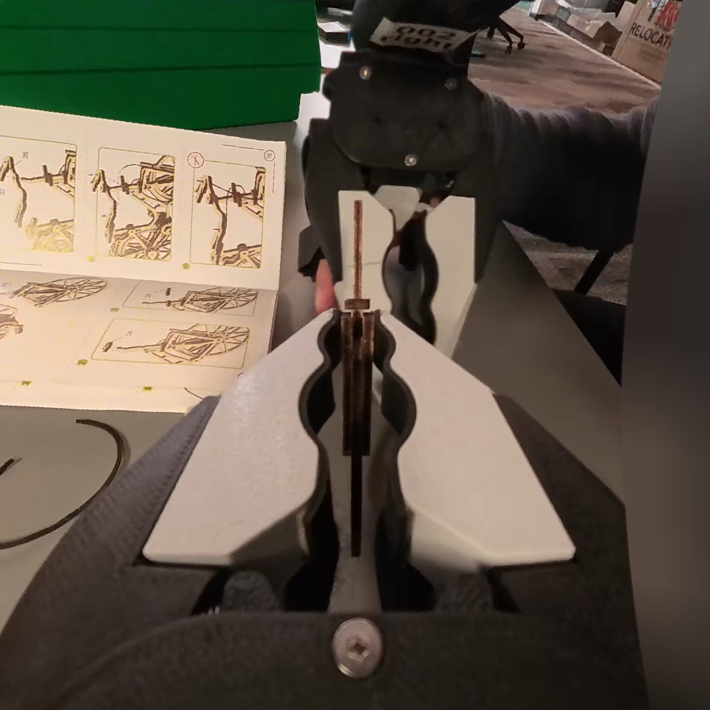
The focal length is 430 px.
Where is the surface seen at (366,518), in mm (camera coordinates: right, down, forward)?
(5, 66, 172)

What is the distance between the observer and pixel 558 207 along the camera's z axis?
314mm

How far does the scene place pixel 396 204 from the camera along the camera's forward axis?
217 millimetres

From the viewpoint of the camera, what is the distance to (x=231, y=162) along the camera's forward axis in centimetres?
25.0

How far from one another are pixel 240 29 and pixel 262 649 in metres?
0.43

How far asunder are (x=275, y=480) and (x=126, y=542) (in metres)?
0.02

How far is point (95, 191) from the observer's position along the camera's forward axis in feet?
0.79

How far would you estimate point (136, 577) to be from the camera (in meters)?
0.06

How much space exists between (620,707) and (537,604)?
14mm

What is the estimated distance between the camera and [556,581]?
0.06 metres

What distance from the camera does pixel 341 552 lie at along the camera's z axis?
0.531ft

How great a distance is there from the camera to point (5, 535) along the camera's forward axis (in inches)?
5.99

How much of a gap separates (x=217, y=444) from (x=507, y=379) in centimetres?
18.7

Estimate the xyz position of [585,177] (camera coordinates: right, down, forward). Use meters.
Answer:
(0.164, -0.126, 0.301)

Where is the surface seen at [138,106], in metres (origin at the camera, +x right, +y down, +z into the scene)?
(-0.174, -0.201, 0.351)

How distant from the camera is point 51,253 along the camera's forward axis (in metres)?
0.24

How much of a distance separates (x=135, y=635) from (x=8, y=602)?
0.13 meters
